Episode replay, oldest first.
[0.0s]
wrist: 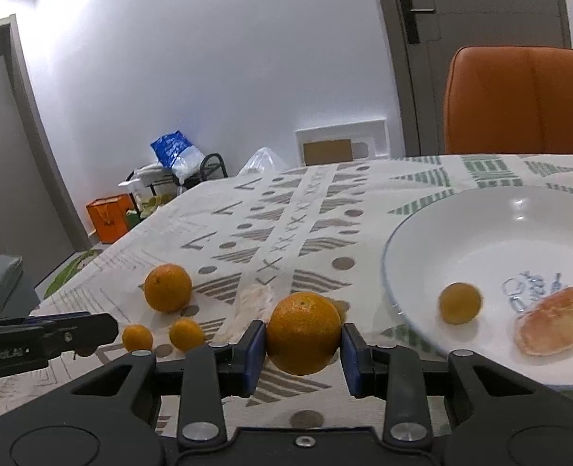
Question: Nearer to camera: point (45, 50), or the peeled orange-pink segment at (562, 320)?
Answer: The peeled orange-pink segment at (562, 320).

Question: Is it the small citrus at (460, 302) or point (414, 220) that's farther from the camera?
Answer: Point (414, 220).

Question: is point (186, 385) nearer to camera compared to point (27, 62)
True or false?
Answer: True.

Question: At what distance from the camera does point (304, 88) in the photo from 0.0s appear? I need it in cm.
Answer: 167 centimeters.

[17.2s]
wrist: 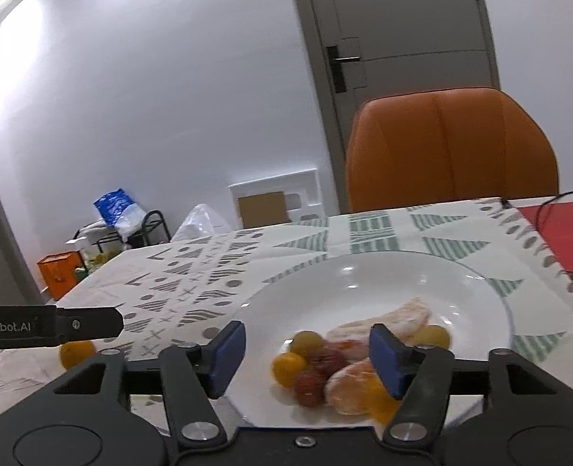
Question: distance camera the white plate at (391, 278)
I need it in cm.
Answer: 31 centimeters.

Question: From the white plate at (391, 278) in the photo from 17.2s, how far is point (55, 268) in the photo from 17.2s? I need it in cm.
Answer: 265 centimeters.

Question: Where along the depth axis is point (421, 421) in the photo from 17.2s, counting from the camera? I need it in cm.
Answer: 6 centimeters.

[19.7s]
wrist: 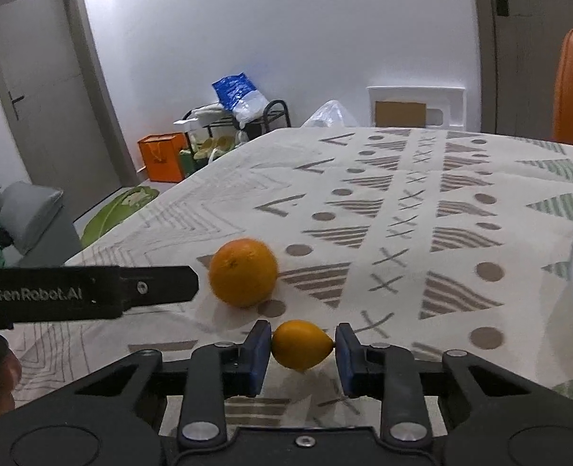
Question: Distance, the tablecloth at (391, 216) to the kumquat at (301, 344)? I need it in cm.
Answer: 17 centimeters.

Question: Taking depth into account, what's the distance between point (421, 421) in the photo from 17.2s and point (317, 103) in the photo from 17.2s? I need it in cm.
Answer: 171 centimeters.

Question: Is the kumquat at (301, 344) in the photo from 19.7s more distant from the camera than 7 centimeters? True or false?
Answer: True.

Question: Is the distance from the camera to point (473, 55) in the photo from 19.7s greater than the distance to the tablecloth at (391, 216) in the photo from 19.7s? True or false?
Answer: True.

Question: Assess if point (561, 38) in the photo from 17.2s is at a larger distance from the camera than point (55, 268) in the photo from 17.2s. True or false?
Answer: False.

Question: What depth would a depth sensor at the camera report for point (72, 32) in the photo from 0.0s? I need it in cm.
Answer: 188 centimeters.

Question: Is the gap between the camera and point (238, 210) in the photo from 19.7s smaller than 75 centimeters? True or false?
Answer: True.

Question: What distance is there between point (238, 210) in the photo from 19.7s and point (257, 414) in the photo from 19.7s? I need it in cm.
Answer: 21 centimeters.

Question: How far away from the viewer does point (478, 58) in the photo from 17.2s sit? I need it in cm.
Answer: 137 centimeters.

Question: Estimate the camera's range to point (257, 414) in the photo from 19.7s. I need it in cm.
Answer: 16 centimeters.

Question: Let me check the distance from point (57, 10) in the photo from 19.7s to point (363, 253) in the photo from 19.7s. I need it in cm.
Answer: 291 centimeters.

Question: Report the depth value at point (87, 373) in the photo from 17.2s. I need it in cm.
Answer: 8 centimeters.

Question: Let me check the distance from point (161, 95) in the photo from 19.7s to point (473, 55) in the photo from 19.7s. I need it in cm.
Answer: 201 centimeters.

